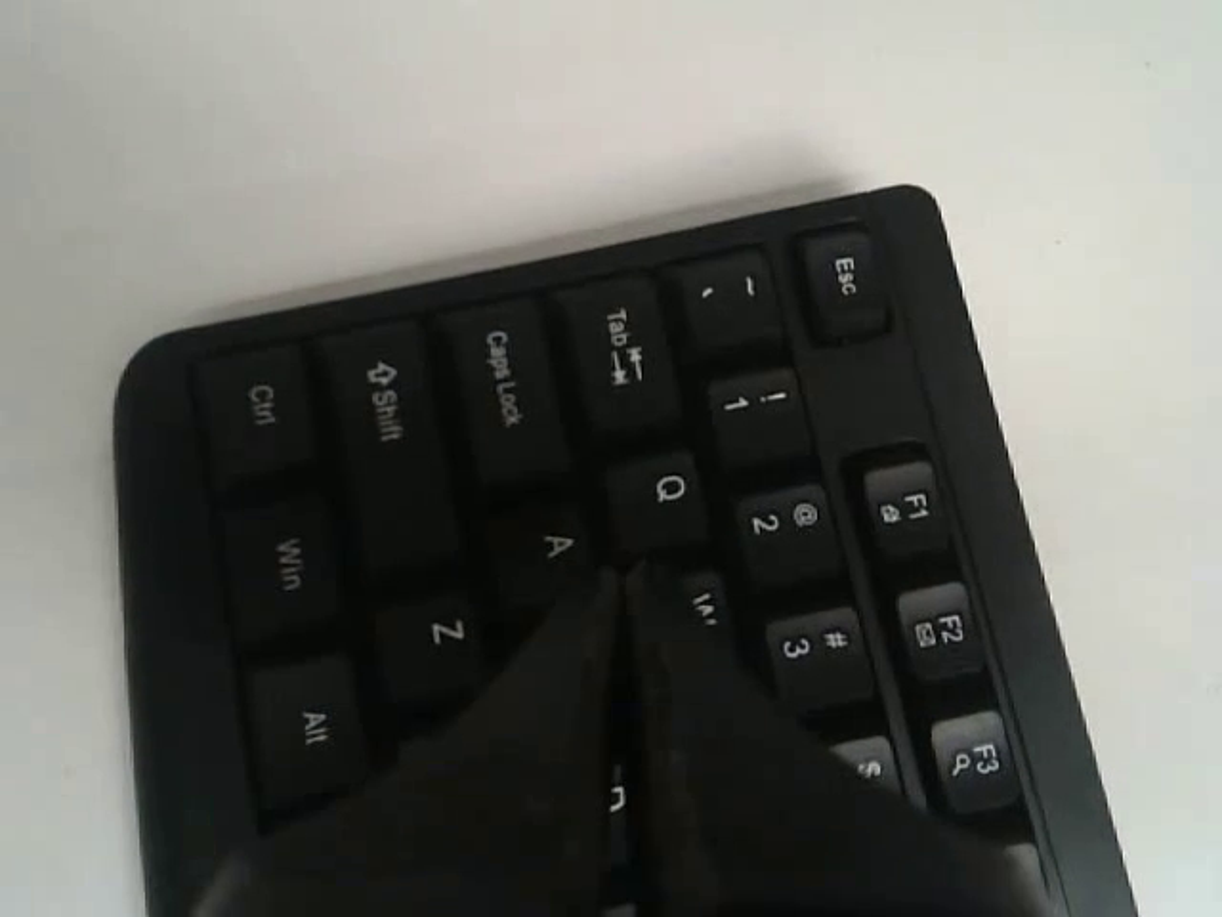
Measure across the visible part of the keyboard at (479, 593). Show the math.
True size ≈ 14.0 cm
Edges: (126, 622), (1032, 550)
Size in the image = √((1032 - 126)² + (622 - 550)²) = 909 px
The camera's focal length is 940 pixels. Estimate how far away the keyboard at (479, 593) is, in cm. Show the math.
Depth = focal length × true size / size in the image = 940 × 14.0 / 909 = 14.5 cm
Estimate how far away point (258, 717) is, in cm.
14.0
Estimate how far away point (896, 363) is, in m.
0.152
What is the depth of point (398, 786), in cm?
6.6
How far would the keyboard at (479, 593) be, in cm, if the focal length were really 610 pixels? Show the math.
Depth = focal length × true size / size in the image = 610 × 14.0 / 909 = 9.4 cm
